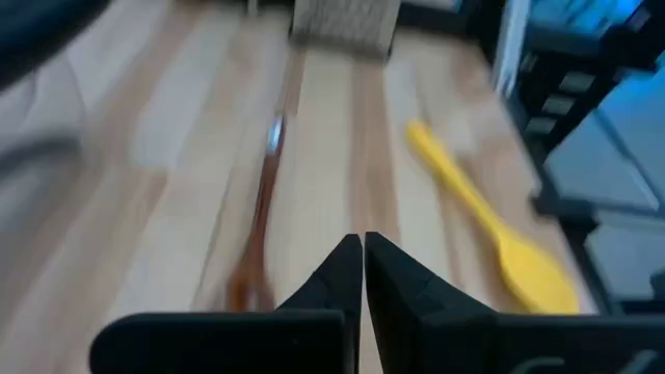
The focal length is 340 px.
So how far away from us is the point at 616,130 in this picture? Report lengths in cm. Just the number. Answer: 198.5
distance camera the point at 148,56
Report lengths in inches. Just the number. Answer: 13.3
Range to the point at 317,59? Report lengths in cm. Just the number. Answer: 38.5
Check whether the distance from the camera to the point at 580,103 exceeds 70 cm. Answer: no
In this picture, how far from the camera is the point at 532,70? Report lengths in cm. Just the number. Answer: 49.0
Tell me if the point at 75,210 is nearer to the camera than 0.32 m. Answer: yes
